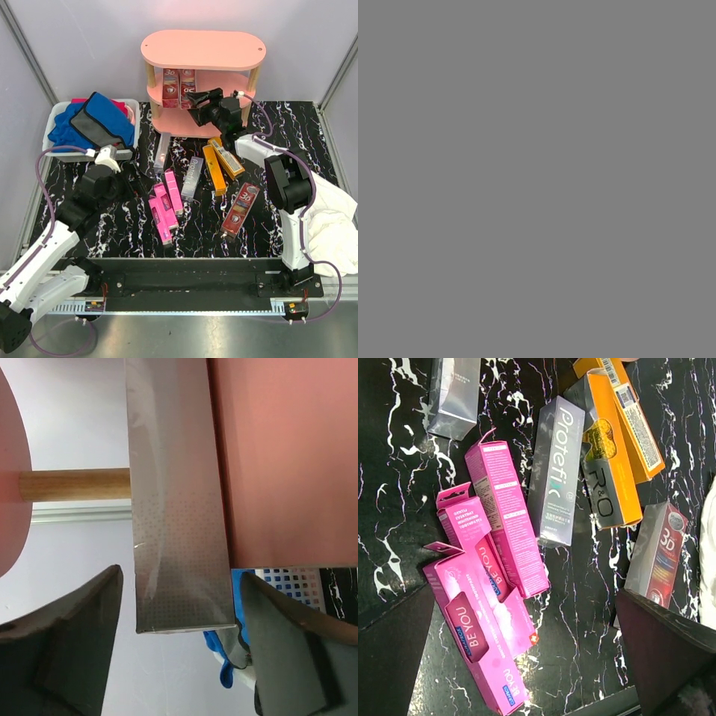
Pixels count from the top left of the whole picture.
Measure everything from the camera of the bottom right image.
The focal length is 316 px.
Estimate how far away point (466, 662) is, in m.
0.314
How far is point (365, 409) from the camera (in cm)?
28.3
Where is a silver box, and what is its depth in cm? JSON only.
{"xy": [555, 471], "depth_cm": 34.9}
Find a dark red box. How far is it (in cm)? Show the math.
Location: (660, 556)
Edges: (634, 546), (679, 557)
Apparent size = sqrt((679 - 634)^2 + (557 - 546)^2) = 46 px
Real size: about 6.7 cm
Depth = focal length * real size / apparent size = 316 * 6.7 / 46 = 46.0 cm
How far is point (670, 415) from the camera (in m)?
0.548
